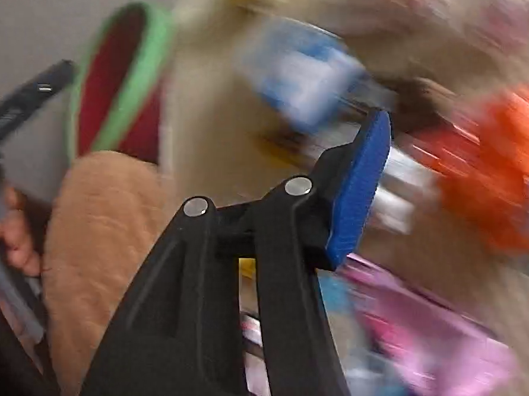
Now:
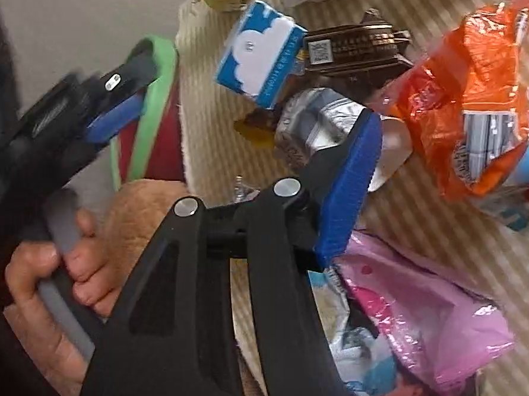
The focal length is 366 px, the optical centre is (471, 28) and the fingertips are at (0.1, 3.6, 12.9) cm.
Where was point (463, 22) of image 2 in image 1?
[503, 95]
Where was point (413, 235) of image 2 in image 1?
[428, 275]
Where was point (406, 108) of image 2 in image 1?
[443, 163]
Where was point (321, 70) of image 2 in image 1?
[359, 107]
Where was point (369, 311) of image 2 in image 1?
[382, 338]
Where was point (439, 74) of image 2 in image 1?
[478, 137]
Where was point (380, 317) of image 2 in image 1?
[392, 343]
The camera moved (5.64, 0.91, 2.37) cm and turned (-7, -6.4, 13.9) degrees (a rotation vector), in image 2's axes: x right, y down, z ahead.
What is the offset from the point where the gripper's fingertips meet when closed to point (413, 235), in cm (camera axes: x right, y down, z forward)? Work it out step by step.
Match in image 1: (428, 275)
Lens distortion: too large to triangulate
Estimated depth ≈ 17.3 cm
Right of the camera ≈ -3.1 cm
Down from the camera ≈ 11.2 cm
From the fingertips = (right, down, depth) - fingertips = (-3.1, 11.2, 17.3) - (0.1, 3.6, 12.9) = (-3.2, 7.6, 4.4) cm
Between the fingers? no
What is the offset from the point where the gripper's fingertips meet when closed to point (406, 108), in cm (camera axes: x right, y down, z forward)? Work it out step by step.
Match in image 1: (443, 163)
Lens distortion: small
Corrected for the turn = (443, 163) rotated by (7, 6.4, -13.9) degrees = (511, 113)
Parallax in x = 511 - 406 = 105 px
Pixels from centre = 511 - 471 = 40 px
Depth = (focal length * move right - pixels from centre * move ahead) / parallax = (366 * 5.64 - 40 * 2.37) / 105 = (2064.24 - 94.8) / 105 = 1969.44 / 105 = 18.8 cm
Right of the camera = (x - centre x) * depth / focal length = (406 - 471) * 18.8 / 366 = -3.3 cm
Down from the camera = (y - centre y) * depth / focal length = (108 - 28) * 18.8 / 366 = 4.1 cm
From the fingertips = (right, down, depth) - fingertips = (-3.3, 4.1, 18.8) - (0.1, 3.6, 12.9) = (-3.4, 0.5, 5.9) cm
Between the fingers? no
